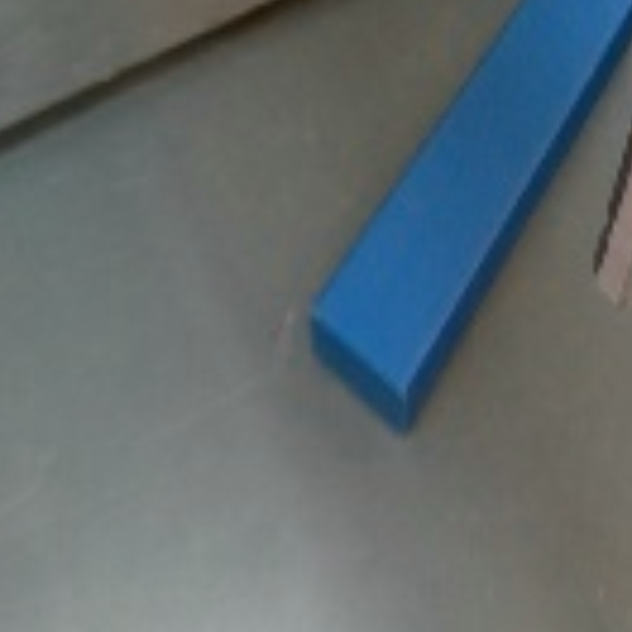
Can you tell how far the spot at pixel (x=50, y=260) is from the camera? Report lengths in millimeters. Approximately 238 mm.
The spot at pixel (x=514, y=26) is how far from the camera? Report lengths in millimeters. Approximately 234 mm.
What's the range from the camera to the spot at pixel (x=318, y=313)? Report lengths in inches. Approximately 7.9 in.
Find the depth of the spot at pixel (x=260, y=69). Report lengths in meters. Approximately 0.262 m.
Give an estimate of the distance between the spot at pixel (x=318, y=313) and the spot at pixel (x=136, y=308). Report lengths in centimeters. Approximately 6.1 cm.
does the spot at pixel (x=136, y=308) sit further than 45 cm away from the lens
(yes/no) No.
